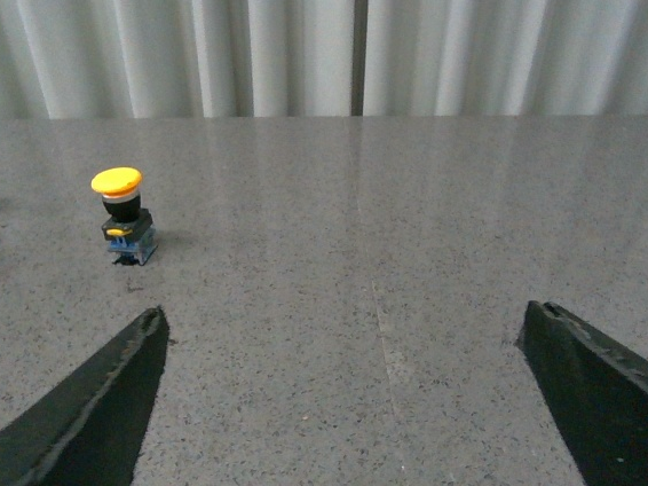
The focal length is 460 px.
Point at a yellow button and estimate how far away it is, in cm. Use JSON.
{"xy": [115, 182], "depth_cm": 35.5}
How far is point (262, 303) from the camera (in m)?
0.343
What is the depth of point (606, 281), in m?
0.362
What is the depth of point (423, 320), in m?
0.326
